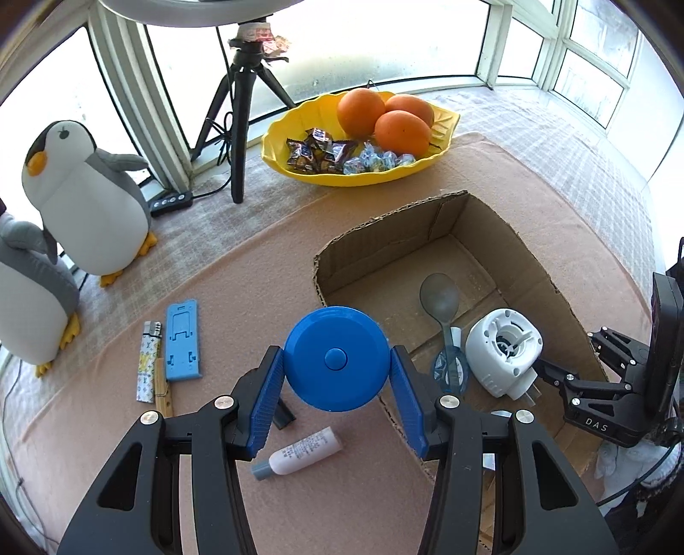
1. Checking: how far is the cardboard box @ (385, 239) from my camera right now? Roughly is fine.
212 mm
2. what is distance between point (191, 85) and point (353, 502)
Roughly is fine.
496 mm
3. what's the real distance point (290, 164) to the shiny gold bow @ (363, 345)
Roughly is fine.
not in frame
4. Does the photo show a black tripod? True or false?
true
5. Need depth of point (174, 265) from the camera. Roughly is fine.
258 mm
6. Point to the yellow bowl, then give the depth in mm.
(282, 141), 303 mm
